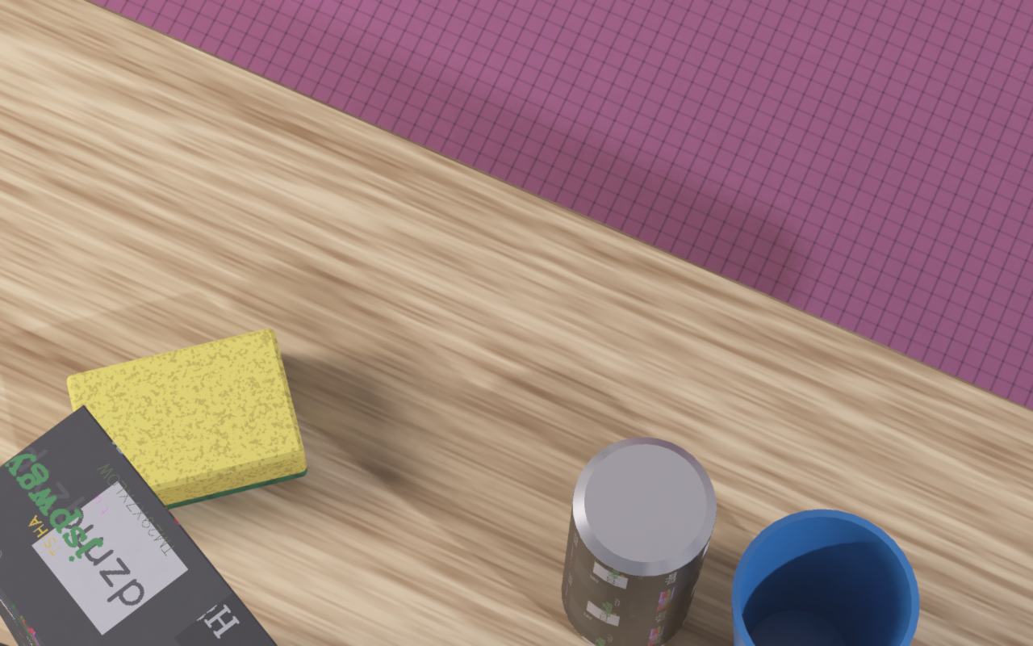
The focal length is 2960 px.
Seen from the camera, point column 17, row 448 lies at a depth of 122 cm.
From the lens, the sponge near column 200, row 417 is about 120 cm away.
The image puts point column 675, row 142 at a depth of 214 cm.
For point column 438, row 291 versus point column 48, row 455, closer to the camera is point column 48, row 455.
